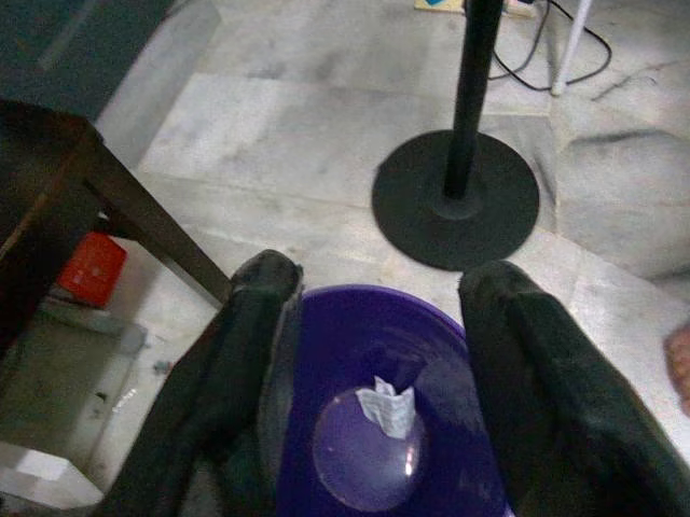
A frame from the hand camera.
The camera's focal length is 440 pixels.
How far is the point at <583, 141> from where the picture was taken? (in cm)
80.2cm
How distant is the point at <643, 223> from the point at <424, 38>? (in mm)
571mm
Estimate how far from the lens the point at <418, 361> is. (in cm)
51.2cm
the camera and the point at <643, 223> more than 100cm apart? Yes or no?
No
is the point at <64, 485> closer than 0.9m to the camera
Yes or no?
Yes
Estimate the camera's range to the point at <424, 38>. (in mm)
942mm
